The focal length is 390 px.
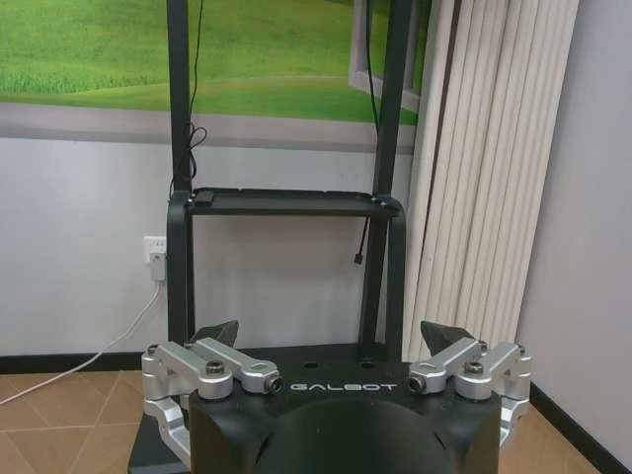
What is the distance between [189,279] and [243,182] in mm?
305

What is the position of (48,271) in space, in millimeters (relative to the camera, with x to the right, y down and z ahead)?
(-735, 87, 1069)

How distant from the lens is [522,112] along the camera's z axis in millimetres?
991

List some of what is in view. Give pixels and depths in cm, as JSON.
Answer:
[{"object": "black TV stand", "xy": [285, 206], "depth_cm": 82.6}]

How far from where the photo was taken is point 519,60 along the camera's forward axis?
37.57 inches

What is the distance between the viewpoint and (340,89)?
1047 millimetres

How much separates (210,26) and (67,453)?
3.531 feet

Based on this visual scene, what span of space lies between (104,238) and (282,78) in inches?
25.86

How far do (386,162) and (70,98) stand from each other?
81.2 cm

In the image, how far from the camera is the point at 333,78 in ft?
3.396

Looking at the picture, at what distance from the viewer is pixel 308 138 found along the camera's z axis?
1073 mm

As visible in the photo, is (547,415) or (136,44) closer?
(136,44)

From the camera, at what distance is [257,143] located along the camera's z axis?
3.467ft

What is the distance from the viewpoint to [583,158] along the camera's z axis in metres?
0.974

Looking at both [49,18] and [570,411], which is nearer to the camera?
[49,18]

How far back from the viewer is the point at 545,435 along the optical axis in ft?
3.384

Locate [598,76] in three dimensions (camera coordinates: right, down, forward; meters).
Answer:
(0.698, -0.398, 0.930)
